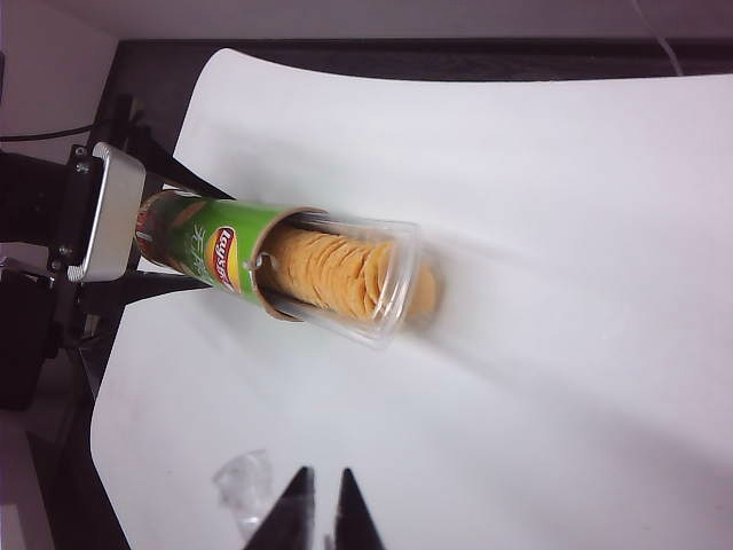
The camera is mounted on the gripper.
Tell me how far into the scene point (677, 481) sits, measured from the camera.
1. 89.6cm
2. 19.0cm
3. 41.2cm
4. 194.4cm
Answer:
2
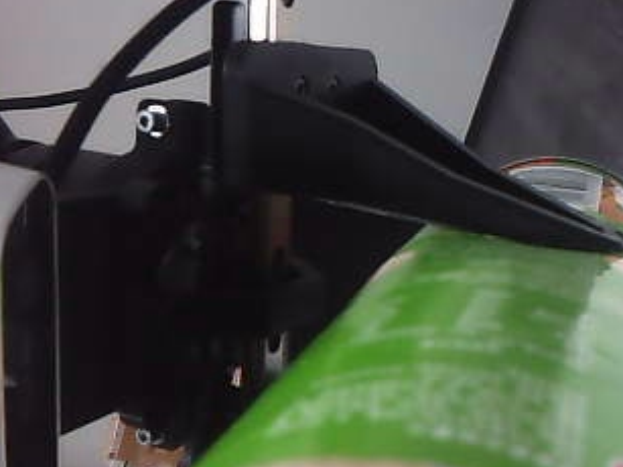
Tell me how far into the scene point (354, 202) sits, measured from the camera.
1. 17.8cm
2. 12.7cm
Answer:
1
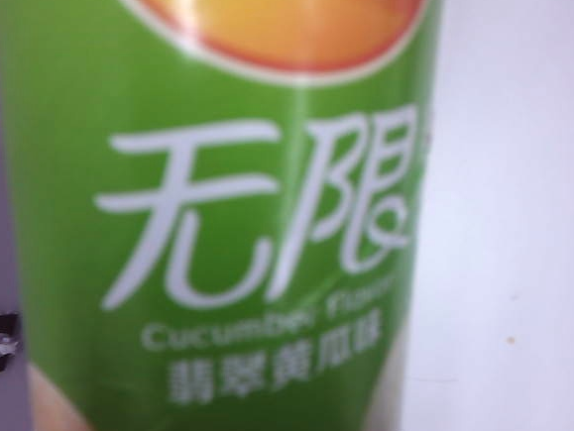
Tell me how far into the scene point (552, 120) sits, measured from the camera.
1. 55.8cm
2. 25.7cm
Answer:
2
